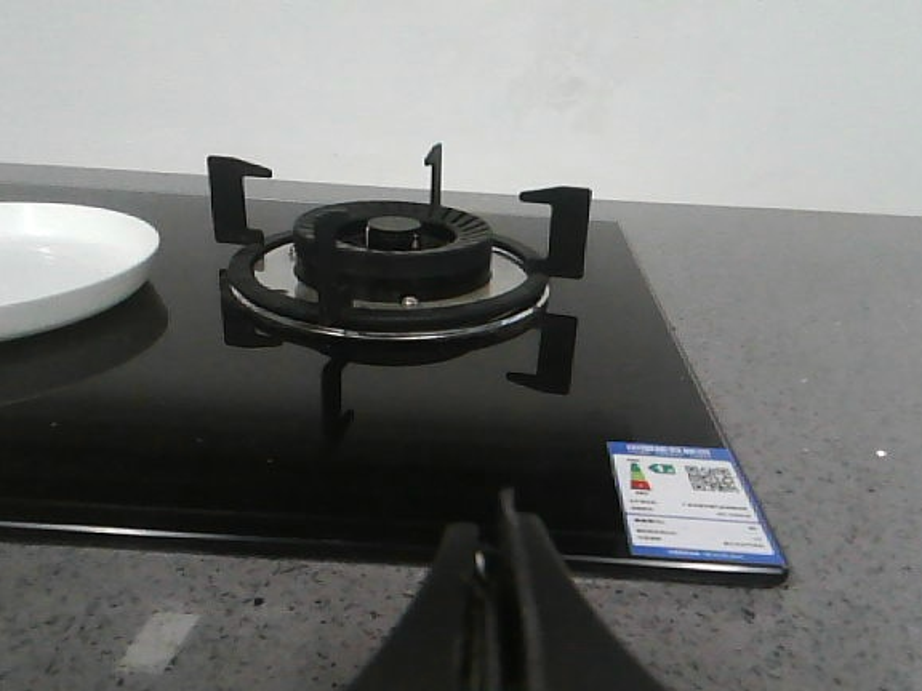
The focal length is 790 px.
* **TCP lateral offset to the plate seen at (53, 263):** left 0.236 meters
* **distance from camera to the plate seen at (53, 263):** 0.430 meters
